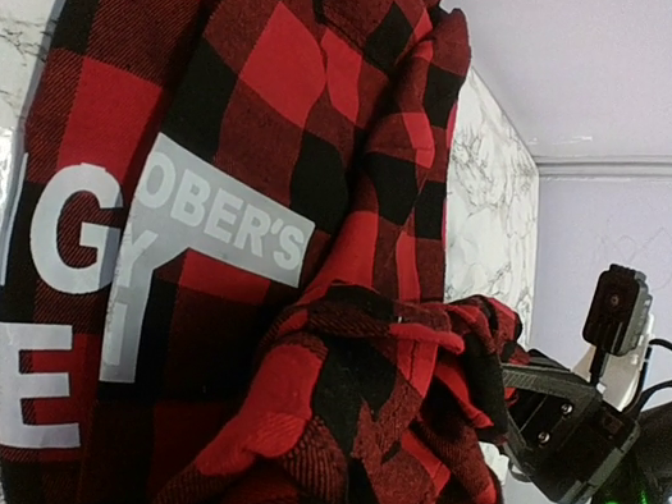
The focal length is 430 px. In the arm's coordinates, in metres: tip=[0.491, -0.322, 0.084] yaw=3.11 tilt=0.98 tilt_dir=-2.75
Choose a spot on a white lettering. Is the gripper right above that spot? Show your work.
White lettering: pixel (14, 339)
Spot straight below the gripper: (189, 412)
Gap right in the image: about -0.048 m
Gap up in the image: about 0.031 m
Image right, in the arm's axes = (cos(yaw), sin(yaw)) = (cos(3.11), sin(3.11)) = (-1.000, 0.032)
Image up, in the arm's axes = (-sin(yaw), cos(yaw)) = (-0.032, -1.000)
Move = gap right * image right + gap up * image up = -0.048 * (-1.000, 0.032) + 0.031 * (-0.032, -1.000) = (0.047, -0.033) m
New position = tip + move = (0.491, -0.322) + (0.047, -0.033) = (0.538, -0.355) m
Length of the move = sqrt(0.047^2 + (-0.033)^2) = 0.057 m
Lined up (within 0.02 m)? 0.057 >= 0.02, so no
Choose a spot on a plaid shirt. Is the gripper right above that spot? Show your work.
Plaid shirt: pixel (301, 64)
Spot straight below the gripper: (189, 412)
Gap right in the image: about 0.053 m
Gap up in the image: about 0.121 m
Image right, in the arm's axes = (cos(yaw), sin(yaw)) = (cos(3.11), sin(3.11)) = (-1.000, 0.032)
Image up, in the arm's axes = (-sin(yaw), cos(yaw)) = (-0.032, -1.000)
Move = gap right * image right + gap up * image up = 0.053 * (-1.000, 0.032) + 0.121 * (-0.032, -1.000) = (-0.057, -0.119) m
New position = tip + move = (0.491, -0.322) + (-0.057, -0.119) = (0.434, -0.441) m
Length of the move = sqrt((-0.057)^2 + (-0.119)^2) = 0.132 m
Lined up (within 0.02 m)? 0.132 >= 0.02, so no
